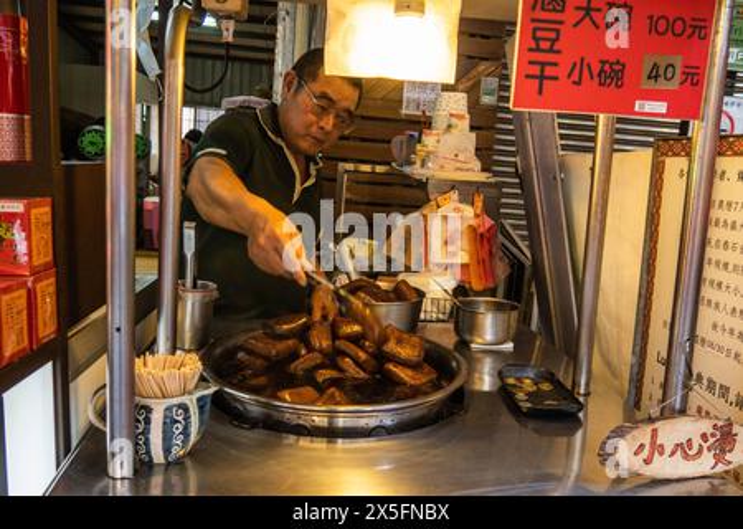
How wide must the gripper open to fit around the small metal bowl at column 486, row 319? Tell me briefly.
It's about 0.16 m across.

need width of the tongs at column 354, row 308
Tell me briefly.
Maybe 0.05 m.

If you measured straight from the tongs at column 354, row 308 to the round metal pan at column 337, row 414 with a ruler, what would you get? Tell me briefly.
About 0.53 m apart.

